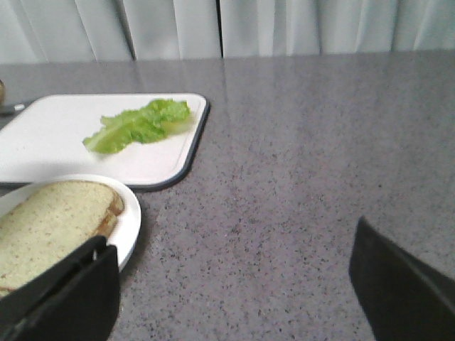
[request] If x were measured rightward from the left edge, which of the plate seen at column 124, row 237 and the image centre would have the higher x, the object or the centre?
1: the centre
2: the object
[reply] 1
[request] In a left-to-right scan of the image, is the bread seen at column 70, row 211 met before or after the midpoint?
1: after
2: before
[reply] 2
